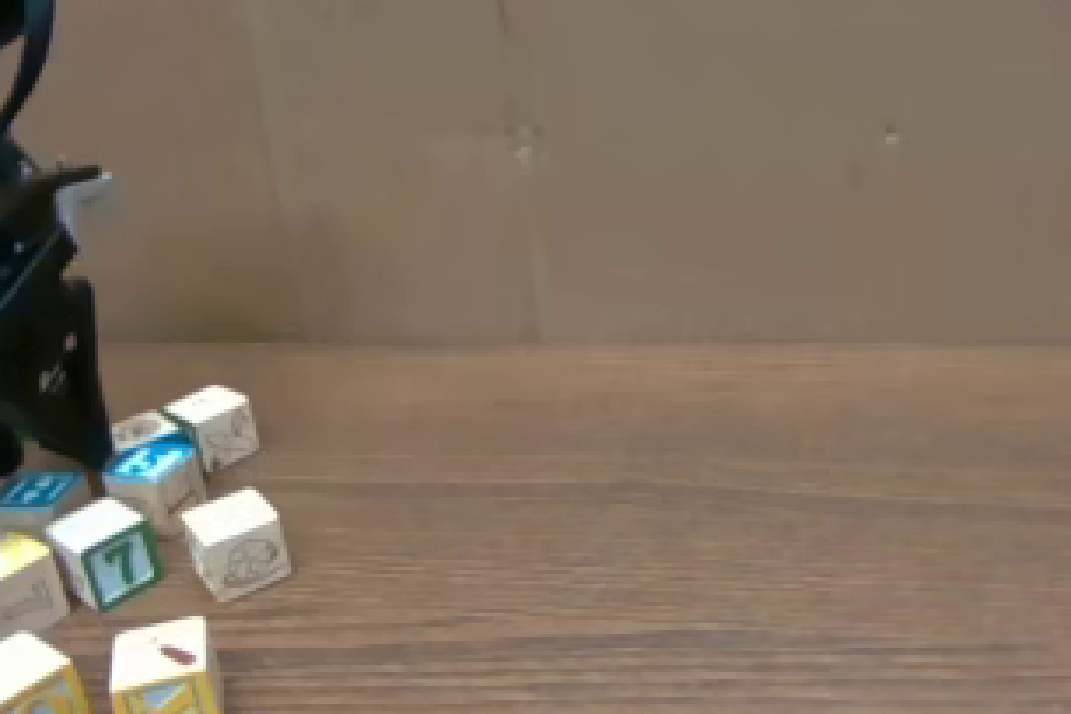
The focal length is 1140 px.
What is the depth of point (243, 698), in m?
0.394
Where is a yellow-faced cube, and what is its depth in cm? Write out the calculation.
Pixel: (166, 684)
Opposite edges: (115, 698), (217, 676)
Apparent span = √((217 - 115)² + (698 - 676)²) = 104 px
Real span ≈ 3.2 cm
Depth = focal length · real span / apparent span = 1140 · 3.2 / 104 = 35.1 cm
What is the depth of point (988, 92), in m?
0.553
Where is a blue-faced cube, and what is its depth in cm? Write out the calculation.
Pixel: (103, 537)
Opposite edges: (85, 507), (131, 598)
Apparent span = √((131 - 85)² + (598 - 507)²) = 102 px
Real span ≈ 4.1 cm
Depth = focal length · real span / apparent span = 1140 · 4.1 / 102 = 45.8 cm
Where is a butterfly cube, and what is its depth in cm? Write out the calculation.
Pixel: (236, 540)
Opposite edges: (221, 497), (252, 590)
Apparent span = √((252 - 221)² + (590 - 497)²) = 98 px
Real span ≈ 3.9 cm
Depth = focal length · real span / apparent span = 1140 · 3.9 / 98 = 45.4 cm
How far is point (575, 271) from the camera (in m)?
0.637
